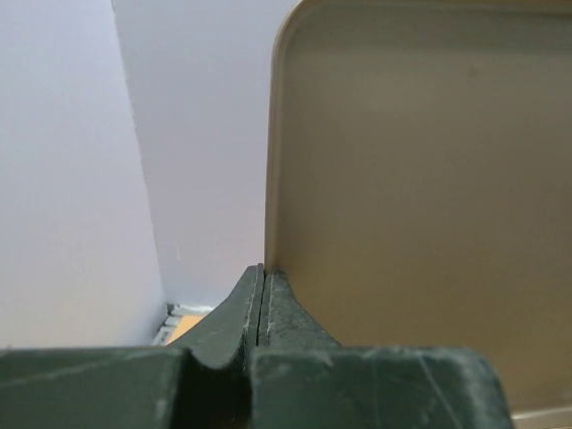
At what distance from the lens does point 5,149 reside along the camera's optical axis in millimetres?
373

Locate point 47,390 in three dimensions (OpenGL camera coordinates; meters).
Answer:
(-0.019, -0.014, -0.030)

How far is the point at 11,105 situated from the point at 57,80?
0.072 meters

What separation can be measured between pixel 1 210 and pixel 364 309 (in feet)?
1.230

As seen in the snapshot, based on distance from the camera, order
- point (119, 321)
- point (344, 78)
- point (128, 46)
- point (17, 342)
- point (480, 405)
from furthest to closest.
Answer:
point (119, 321) > point (128, 46) > point (17, 342) > point (344, 78) > point (480, 405)

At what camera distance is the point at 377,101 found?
0.130 m

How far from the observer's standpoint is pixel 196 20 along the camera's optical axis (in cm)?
50.3

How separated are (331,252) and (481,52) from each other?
0.082 m

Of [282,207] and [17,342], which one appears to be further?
[17,342]

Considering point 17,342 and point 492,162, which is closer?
point 492,162

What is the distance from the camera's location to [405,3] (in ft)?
0.394

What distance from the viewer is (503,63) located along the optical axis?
0.433 feet

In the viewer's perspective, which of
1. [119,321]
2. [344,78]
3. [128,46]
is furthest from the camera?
[119,321]

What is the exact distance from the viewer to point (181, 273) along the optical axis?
2.341 ft

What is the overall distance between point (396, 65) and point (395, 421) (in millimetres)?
119

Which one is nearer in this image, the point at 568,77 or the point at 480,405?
the point at 480,405

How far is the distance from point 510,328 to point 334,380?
0.177 m

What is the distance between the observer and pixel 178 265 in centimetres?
70.7

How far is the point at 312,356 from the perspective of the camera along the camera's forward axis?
0.032 meters

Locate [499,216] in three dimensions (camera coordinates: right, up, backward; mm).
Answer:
(83, -1, -154)

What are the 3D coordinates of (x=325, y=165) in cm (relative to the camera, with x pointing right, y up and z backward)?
(1.3, 1.6, -13.4)

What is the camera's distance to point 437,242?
6.01 inches

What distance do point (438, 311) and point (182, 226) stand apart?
55.6cm
